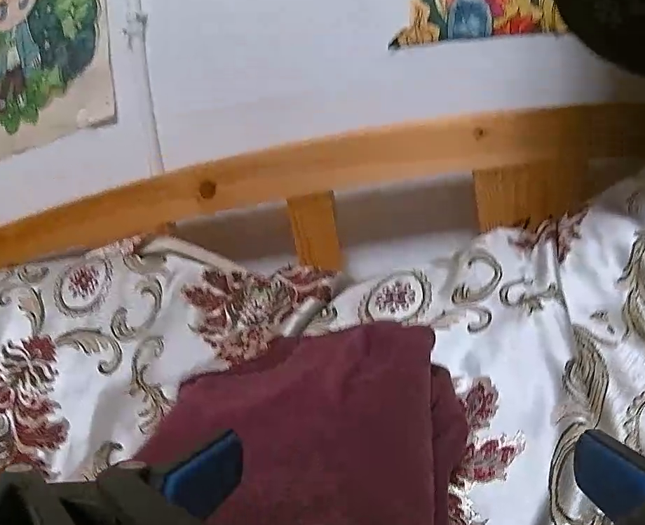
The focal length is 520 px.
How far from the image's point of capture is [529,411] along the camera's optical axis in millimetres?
276

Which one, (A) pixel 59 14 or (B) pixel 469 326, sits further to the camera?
(A) pixel 59 14

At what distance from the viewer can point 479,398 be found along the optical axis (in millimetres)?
294

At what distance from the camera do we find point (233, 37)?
22.88 inches

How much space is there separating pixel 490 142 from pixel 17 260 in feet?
2.00

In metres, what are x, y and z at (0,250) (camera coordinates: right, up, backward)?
(-0.459, 0.027, -0.634)

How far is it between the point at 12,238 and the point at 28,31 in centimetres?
30.1

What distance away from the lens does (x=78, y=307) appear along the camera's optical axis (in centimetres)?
50.2

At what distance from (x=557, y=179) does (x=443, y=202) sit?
0.12 metres

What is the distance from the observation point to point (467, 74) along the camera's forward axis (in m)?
0.54

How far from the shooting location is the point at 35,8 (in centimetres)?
61.3

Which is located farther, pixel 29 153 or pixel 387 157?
pixel 29 153

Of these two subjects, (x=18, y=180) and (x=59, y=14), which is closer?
(x=59, y=14)

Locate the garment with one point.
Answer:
[320,439]

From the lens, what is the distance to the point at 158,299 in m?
0.52

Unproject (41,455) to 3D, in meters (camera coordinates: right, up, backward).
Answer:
(-0.240, -0.150, -0.365)

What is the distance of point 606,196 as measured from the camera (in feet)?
1.37

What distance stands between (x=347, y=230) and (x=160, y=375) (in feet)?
0.80
